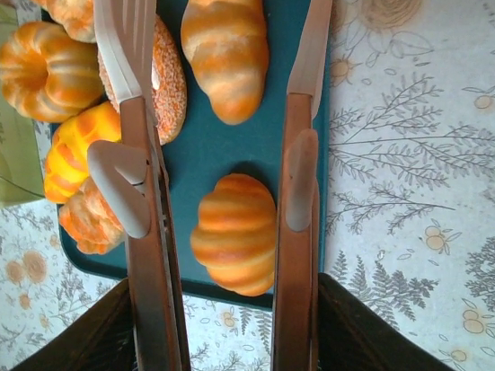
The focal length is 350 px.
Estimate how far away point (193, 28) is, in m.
0.24
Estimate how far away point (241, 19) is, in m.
0.23
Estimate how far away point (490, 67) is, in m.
0.21
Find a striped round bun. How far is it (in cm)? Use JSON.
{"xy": [235, 229], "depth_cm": 24.0}
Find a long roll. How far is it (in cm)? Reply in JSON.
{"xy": [225, 38], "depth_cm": 23.3}
